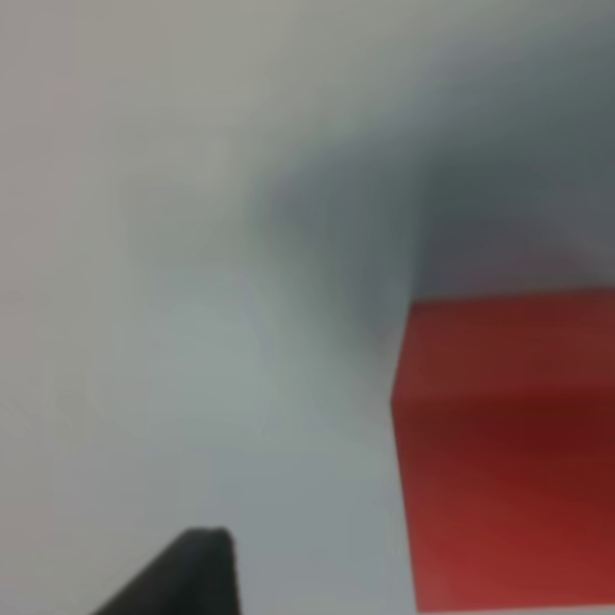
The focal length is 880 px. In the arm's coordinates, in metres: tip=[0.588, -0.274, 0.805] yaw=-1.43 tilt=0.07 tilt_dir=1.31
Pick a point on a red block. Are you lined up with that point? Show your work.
Red block: pixel (527, 454)
Where the gripper would land: (463, 506)
Gap right in the image ≈ 0.009 m
Gap up in the image ≈ 0.010 m
Image right, in the arm's axes = (cos(yaw), sin(yaw)) = (cos(-1.43), sin(-1.43)) = (0.140, -0.990)
Image up, in the arm's axes = (-sin(yaw), cos(yaw)) = (0.990, 0.140)
Move = gap right × image right + gap up × image up = 0.009 × (0.140, -0.990) + 0.010 × (0.990, 0.140) = (0.011, -0.008) m
New position = tip + move = (0.588, -0.274) + (0.011, -0.008) = (0.599, -0.282) m
Length of the move = √(0.011² + (-0.008)²) = 0.014 m
Lined up (within 0.02 m)? 0.014 < 0.02, so yes
